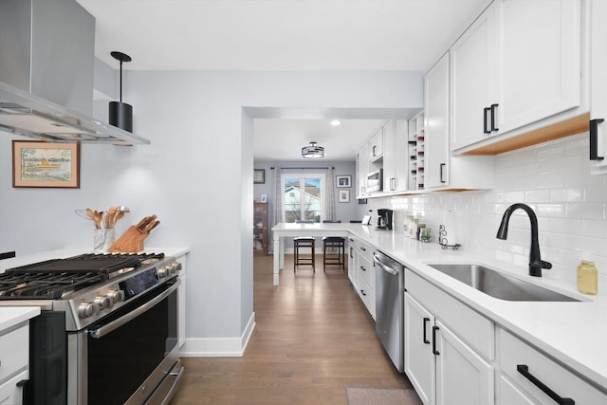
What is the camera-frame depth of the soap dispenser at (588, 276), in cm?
117.6
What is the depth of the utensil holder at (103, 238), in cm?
218.0
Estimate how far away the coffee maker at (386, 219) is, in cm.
429.7
